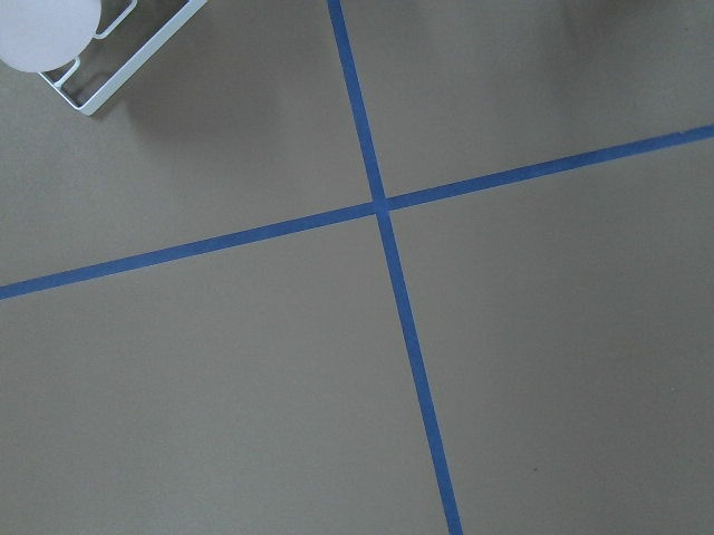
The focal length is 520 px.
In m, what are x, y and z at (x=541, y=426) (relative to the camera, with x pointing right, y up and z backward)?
(0.137, -0.116, -0.385)

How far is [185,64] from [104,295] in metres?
0.188

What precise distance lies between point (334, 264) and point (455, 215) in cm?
9.9

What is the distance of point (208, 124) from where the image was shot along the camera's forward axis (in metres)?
0.397

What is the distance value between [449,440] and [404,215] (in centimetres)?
17.2

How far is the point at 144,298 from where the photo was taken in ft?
1.294

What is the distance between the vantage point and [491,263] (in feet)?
1.279

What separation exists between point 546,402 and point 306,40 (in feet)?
1.077

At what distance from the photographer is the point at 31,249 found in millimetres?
397

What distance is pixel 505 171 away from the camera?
15.41 inches

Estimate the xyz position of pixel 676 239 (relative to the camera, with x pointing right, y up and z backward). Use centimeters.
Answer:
(23.8, 2.4, -38.7)

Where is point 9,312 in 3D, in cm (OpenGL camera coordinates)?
(-26.7, -3.2, -39.6)

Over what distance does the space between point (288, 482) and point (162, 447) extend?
0.324ft

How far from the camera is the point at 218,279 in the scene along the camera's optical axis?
394mm

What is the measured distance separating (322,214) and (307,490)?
8.18 inches

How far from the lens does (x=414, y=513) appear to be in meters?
0.385

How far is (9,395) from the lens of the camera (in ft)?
1.294

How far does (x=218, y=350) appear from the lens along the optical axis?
0.392 meters
